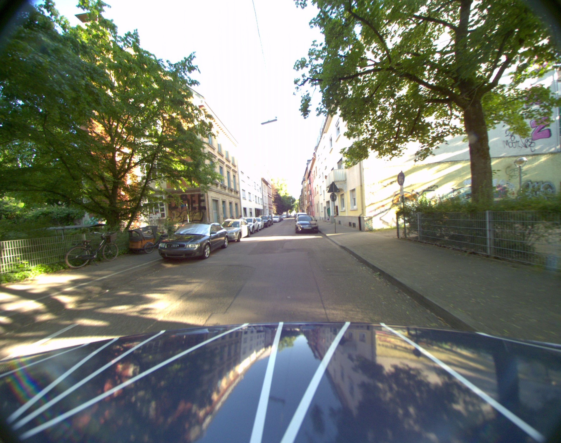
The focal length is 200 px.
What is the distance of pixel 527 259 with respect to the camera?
177 inches

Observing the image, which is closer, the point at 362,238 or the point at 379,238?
the point at 379,238

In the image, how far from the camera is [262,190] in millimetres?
47125

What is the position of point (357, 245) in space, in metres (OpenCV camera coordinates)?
(3.65, 1.04, 9.48)

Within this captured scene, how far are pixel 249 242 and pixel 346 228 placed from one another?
27.9 feet

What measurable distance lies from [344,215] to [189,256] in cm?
1431

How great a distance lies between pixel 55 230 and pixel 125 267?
4160 millimetres

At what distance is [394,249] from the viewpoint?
303 inches

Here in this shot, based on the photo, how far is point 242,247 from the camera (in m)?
11.1

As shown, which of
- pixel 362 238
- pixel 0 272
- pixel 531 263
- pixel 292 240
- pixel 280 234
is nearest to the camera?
pixel 531 263

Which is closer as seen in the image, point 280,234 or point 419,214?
point 419,214

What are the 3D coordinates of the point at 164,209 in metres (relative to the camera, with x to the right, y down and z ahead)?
(-10.29, -1.29, 17.37)

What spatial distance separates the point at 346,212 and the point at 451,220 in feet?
38.4

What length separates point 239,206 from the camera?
26.7 meters

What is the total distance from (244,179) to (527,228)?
2989cm

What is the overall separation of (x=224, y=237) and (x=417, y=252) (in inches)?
329

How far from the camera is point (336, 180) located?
16.4 metres

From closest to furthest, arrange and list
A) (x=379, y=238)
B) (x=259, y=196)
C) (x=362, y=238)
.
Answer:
(x=379, y=238) → (x=362, y=238) → (x=259, y=196)

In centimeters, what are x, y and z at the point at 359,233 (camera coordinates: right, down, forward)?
(517, 65, 1305)

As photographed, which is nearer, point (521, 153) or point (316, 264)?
point (316, 264)

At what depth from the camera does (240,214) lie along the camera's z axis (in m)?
27.3

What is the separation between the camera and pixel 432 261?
562cm

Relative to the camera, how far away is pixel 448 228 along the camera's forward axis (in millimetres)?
5771
